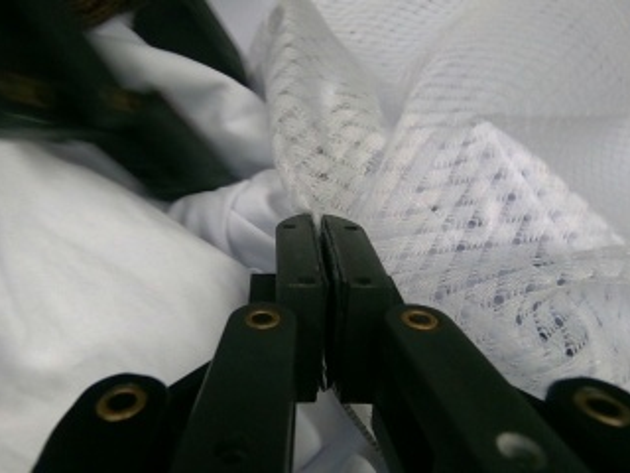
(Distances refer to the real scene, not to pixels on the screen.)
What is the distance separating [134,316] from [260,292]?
3.77 inches

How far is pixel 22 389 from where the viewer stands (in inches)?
6.17

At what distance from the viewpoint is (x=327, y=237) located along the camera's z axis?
0.105m

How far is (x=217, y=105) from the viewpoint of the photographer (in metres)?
0.179

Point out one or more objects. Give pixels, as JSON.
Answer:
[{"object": "white mesh bag", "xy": [471, 198]}]

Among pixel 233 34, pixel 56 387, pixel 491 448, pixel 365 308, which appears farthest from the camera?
pixel 233 34

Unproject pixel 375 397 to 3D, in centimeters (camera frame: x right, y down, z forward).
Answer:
(1.1, 3.0, 8.2)

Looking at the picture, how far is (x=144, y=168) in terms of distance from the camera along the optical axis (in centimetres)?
16.8

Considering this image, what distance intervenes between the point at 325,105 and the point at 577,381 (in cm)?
14.1

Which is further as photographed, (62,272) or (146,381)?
(62,272)

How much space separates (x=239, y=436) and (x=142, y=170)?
0.145 m

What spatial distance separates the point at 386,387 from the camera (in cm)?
7.7

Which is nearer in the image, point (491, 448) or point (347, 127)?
point (491, 448)

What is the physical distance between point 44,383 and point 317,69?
168mm

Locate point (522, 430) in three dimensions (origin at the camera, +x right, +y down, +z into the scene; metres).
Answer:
(0.024, 0.023, 0.052)

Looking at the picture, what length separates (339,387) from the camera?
0.085 metres

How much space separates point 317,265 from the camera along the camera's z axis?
9.0 cm

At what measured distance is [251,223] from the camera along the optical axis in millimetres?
169
